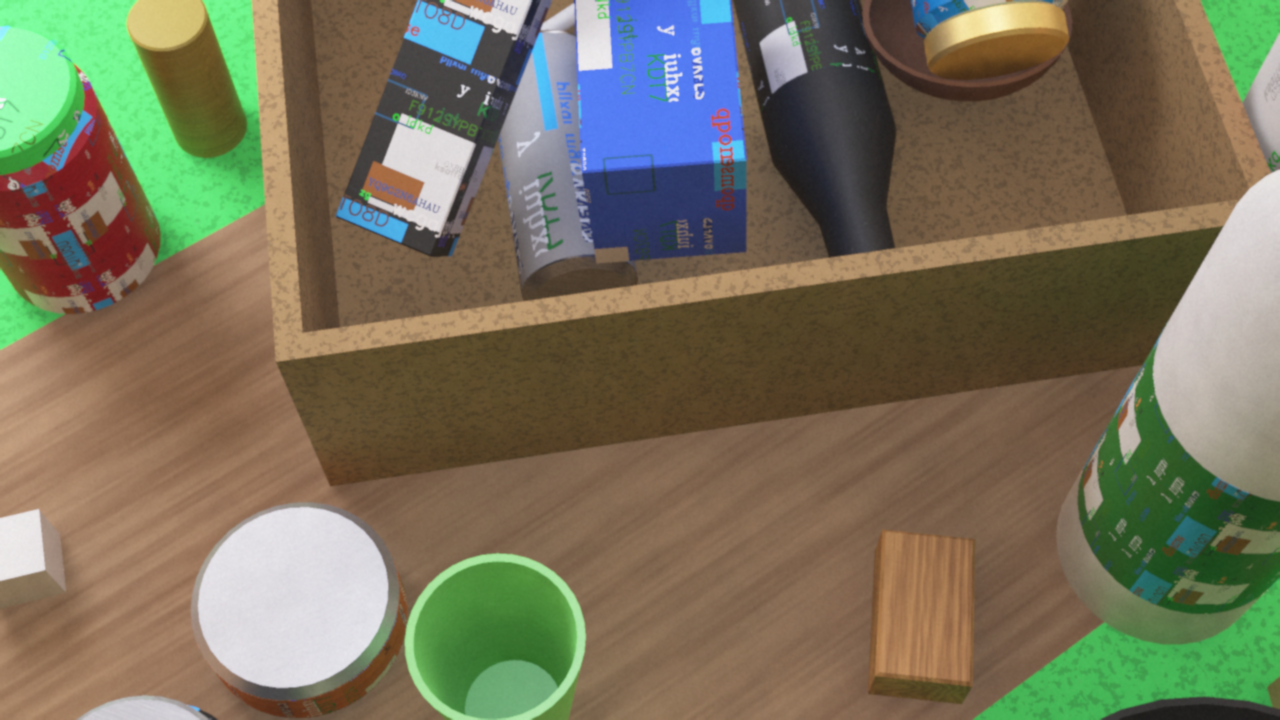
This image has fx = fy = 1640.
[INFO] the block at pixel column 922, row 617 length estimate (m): 0.07
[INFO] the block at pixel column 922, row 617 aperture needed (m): 0.04
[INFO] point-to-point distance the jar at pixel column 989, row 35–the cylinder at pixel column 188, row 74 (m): 0.36
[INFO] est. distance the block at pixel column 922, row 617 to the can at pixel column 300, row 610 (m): 0.25
